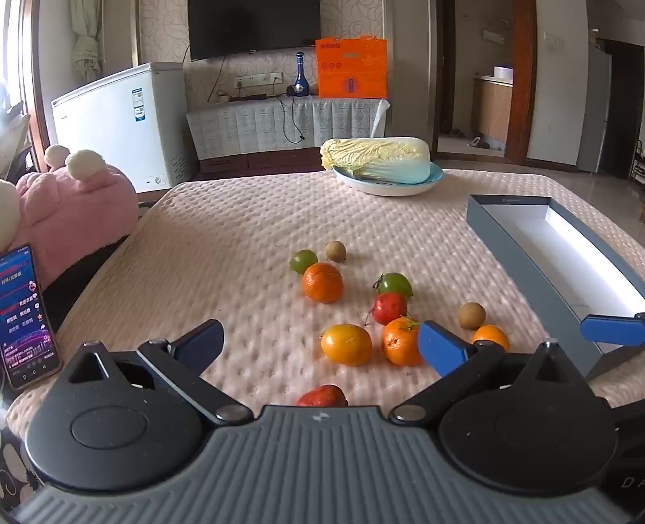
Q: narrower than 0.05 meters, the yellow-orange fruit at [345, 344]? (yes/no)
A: Yes.
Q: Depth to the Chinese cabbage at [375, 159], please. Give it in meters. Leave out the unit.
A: 0.491
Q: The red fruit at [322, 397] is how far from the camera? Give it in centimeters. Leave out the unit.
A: 17.1
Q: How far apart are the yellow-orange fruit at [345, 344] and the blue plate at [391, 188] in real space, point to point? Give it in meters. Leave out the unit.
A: 0.307
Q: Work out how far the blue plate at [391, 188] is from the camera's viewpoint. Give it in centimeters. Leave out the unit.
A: 45.4
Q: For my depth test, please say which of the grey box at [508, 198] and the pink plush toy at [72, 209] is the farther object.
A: grey box
